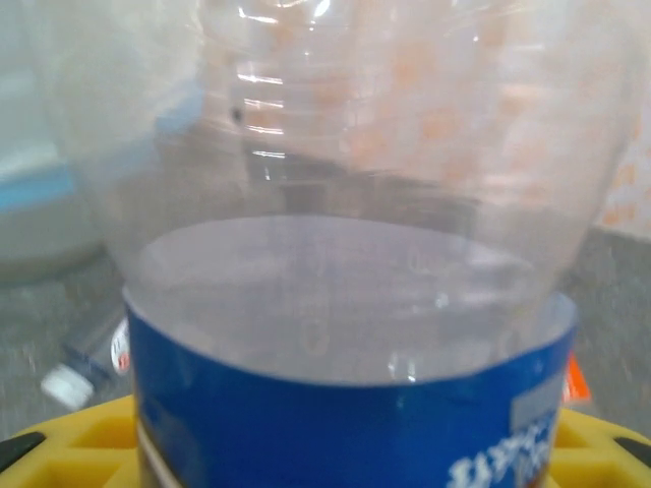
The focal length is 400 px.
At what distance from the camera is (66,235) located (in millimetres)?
317

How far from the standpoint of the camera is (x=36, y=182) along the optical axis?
21.5cm

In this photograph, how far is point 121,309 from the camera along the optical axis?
1.016ft

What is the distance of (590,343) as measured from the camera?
511 mm

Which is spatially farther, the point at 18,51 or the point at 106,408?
the point at 18,51

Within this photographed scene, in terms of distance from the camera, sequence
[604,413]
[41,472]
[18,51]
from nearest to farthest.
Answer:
[41,472], [18,51], [604,413]

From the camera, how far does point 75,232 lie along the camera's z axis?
322 mm

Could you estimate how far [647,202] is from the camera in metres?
0.60

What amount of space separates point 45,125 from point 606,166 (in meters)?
0.63

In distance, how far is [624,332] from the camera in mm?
540

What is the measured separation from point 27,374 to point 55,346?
27 millimetres

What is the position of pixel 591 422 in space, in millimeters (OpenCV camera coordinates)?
(46, 30, 67)

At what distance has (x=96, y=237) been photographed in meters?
0.35

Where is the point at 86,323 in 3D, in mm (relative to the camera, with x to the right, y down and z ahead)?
(-177, 60, 301)

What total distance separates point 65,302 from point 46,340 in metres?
0.04

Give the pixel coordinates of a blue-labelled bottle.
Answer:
(337, 427)

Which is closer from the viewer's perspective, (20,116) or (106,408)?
(106,408)
